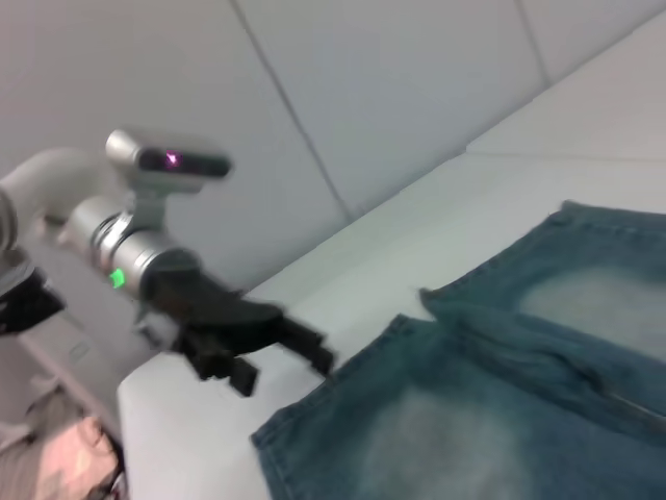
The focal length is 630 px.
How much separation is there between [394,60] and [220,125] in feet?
0.880

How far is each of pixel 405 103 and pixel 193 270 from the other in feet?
1.704

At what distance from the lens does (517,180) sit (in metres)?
0.751

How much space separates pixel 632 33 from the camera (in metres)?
1.035

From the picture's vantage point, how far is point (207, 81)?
821 mm

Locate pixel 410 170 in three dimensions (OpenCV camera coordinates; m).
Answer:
(0.109, -0.124, 0.955)

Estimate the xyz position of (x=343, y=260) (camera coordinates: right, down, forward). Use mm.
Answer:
(7, 11, 809)

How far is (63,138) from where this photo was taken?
0.776 metres

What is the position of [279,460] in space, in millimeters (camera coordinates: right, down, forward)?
(-47, 166, 503)

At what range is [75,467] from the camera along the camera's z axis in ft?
7.745

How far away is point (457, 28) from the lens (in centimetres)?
92.7

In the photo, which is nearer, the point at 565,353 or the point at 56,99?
the point at 565,353

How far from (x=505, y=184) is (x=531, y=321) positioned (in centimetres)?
34.3

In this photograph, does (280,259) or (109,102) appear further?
(280,259)

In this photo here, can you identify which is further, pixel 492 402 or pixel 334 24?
pixel 334 24

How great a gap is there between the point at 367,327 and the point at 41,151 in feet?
1.511

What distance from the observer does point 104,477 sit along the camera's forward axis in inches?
85.73

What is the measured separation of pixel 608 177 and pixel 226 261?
0.504 m

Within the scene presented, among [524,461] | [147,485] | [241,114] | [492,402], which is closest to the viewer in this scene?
[524,461]

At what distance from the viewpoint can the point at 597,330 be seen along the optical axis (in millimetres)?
444

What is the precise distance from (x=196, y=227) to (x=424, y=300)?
0.390 meters

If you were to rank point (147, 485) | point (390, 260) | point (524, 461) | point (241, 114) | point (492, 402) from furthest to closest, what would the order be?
point (241, 114)
point (390, 260)
point (147, 485)
point (492, 402)
point (524, 461)

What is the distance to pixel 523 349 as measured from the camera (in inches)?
16.98
